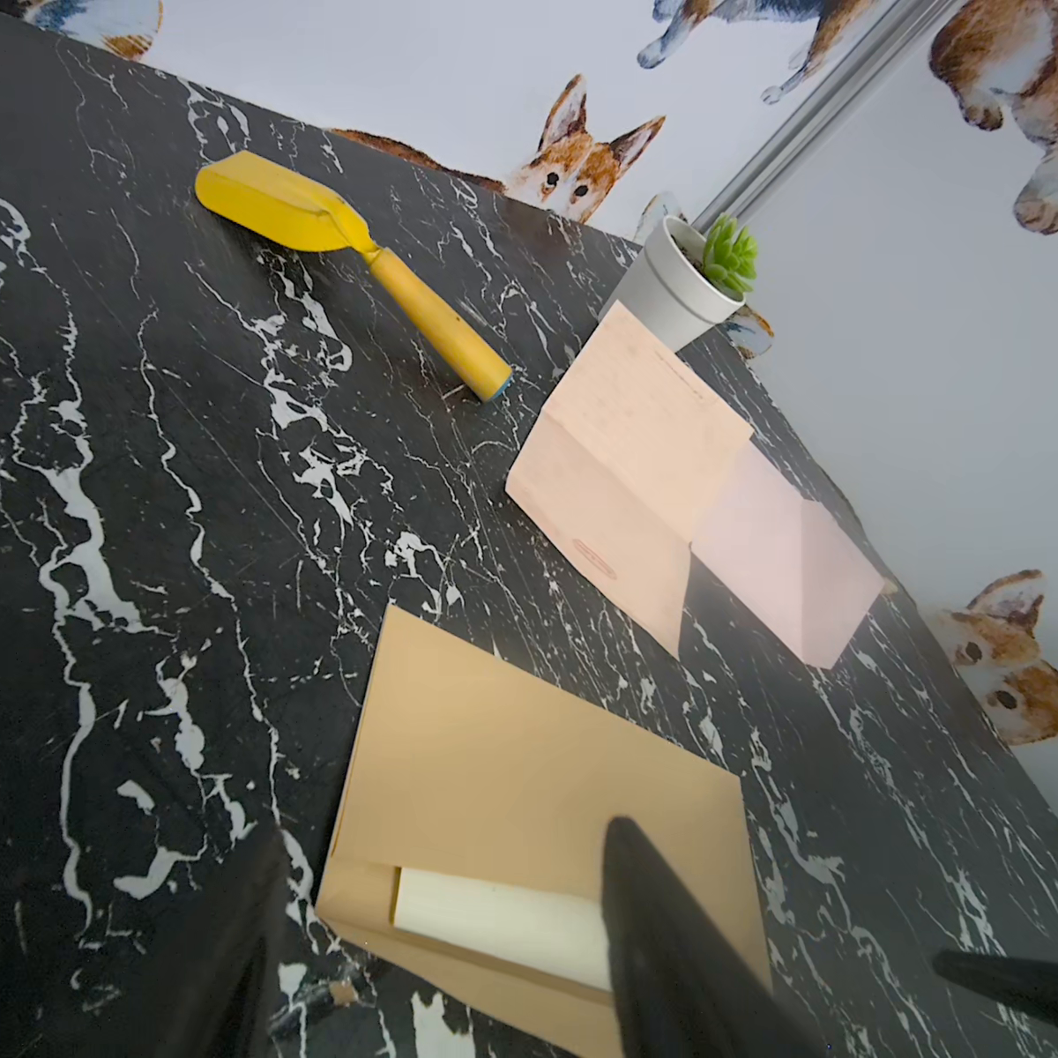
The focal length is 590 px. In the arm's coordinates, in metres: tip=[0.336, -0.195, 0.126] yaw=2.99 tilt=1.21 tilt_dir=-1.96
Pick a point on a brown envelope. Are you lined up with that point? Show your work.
Brown envelope: at (493, 769)
Spot straight below the gripper: (238, 926)
Offset right in the image ≈ 0.091 m
Offset up in the image ≈ 0.055 m
Image right, in the arm's axes = (cos(yaw), sin(yaw)) = (cos(2.99), sin(2.99)) = (-0.989, 0.151)
Image up, in the arm's axes = (-sin(yaw), cos(yaw)) = (-0.151, -0.989)
Move = offset right * image right + offset up * image up = 0.091 * (-0.989, 0.151) + 0.055 * (-0.151, -0.989) = (-0.098, -0.041) m
Target = tip + move = (0.336, -0.195) + (-0.098, -0.041) = (0.238, -0.236) m
Length of the move = sqrt((-0.098)^2 + (-0.041)^2) = 0.106 m
Lined up (within 0.02 m)? 0.106 >= 0.02, so no
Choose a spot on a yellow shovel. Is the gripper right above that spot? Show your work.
Yellow shovel: at (264, 196)
Spot straight below the gripper: (238, 926)
Offset right in the image ≈ -0.061 m (measured in the arm's xy plane; from this camera angle, the point appears right of the landing spot)
Offset up in the image ≈ 0.299 m
Image right, in the arm's axes = (cos(yaw), sin(yaw)) = (cos(2.99), sin(2.99)) = (-0.989, 0.151)
Image up, in the arm's axes = (-sin(yaw), cos(yaw)) = (-0.151, -0.989)
Move = offset right * image right + offset up * image up = -0.061 * (-0.989, 0.151) + 0.299 * (-0.151, -0.989) = (0.015, -0.305) m
Target = tip + move = (0.336, -0.195) + (0.015, -0.305) = (0.351, -0.500) m
Length of the move = sqrt(0.015^2 + (-0.305)^2) = 0.305 m
Lined up (within 0.02 m)? 0.305 >= 0.02, so no
